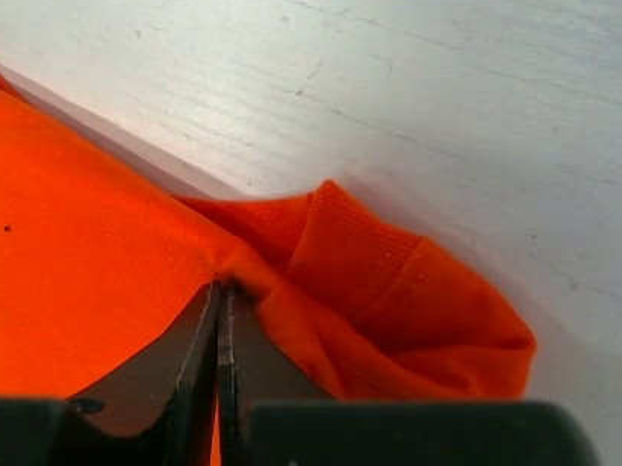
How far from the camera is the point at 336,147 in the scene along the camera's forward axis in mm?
130

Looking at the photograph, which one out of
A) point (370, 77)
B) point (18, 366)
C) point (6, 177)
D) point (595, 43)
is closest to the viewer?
point (595, 43)

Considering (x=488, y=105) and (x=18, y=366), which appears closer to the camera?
(x=488, y=105)

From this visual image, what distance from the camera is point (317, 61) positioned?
12.6cm

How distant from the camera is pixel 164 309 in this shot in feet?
0.53

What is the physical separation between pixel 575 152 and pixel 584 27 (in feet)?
0.07

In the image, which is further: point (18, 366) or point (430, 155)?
point (18, 366)

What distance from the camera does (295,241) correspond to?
0.14 metres

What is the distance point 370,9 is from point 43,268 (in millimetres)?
126

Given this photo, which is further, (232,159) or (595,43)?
(232,159)

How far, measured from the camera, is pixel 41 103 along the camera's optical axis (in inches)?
6.91

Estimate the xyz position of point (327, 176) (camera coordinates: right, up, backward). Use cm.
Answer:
(0.3, 1.3, -13.3)

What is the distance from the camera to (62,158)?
0.541 feet

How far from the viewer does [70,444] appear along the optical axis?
32 mm

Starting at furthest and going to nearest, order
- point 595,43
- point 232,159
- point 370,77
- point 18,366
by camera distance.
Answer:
point 18,366
point 232,159
point 370,77
point 595,43

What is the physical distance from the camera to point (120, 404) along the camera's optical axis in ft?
0.24

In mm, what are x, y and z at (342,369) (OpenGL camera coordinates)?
(7, -30, -131)

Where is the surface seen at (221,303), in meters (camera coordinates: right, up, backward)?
(-0.020, -0.015, -0.128)

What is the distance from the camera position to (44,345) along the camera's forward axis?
7.40 inches

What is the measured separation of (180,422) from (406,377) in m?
0.07

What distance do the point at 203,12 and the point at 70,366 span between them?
119mm

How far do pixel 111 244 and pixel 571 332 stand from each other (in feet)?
0.38

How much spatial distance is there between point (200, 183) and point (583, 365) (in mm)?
95
